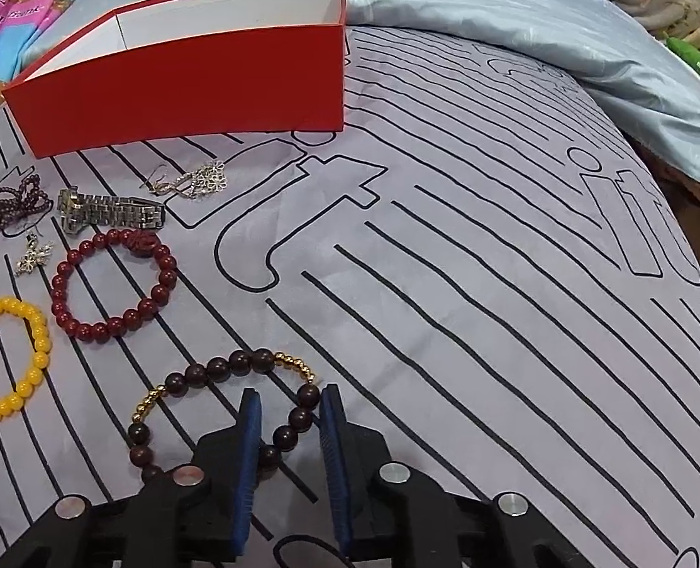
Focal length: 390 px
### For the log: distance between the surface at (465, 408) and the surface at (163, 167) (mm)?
approx 191 mm

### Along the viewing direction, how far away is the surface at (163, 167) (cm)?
Roughly 19.3 cm.

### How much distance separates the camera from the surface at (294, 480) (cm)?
Roughly 10.9 cm.

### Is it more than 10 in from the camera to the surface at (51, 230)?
No

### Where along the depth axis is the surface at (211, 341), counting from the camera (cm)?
It's 13.6 cm away.

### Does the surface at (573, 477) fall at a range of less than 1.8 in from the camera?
No

